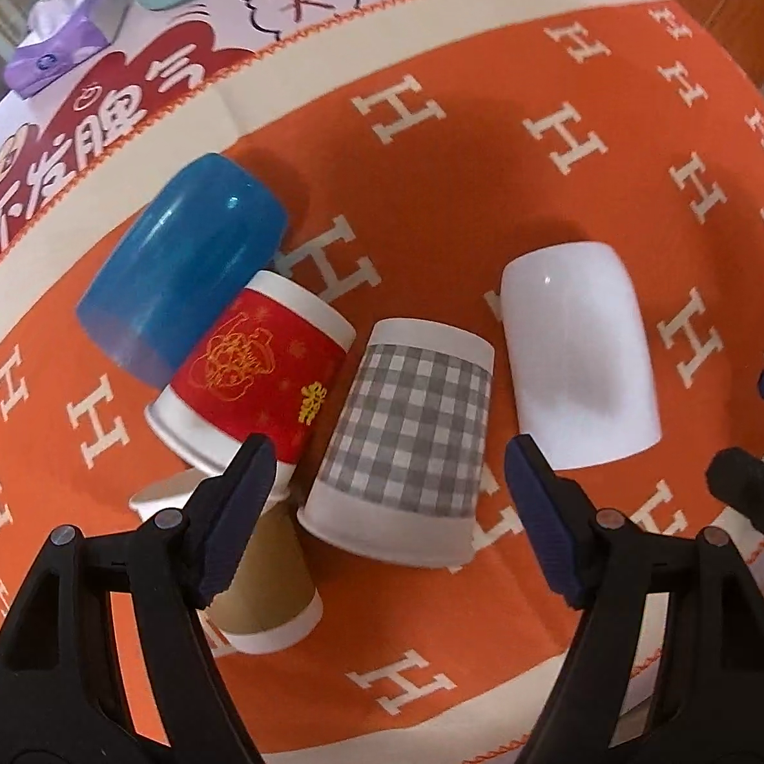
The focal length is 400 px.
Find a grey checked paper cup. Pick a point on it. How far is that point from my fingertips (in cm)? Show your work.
Where the fingertips would meet: at (391, 434), depth ≈ 13.1 cm
Grey checked paper cup: at (407, 434), depth ≈ 13.2 cm
Forward = object depth - fingertip depth = 13.2 - 13.1 = 0.1 cm
Right of the fingertips ≈ 0.5 cm
Down from the fingertips ≈ 0.0 cm
Straight-line distance = √(forward² + right² + down²) = √(0.1² + 0.5² + 0.0²) = 0.5 cm
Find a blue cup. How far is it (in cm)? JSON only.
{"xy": [179, 270], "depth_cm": 15.1}
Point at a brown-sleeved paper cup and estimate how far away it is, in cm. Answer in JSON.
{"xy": [263, 596], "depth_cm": 13.1}
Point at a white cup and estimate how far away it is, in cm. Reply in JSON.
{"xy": [579, 357], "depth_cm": 14.3}
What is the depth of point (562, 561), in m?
0.070
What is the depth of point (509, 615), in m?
0.174
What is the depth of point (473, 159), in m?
0.215
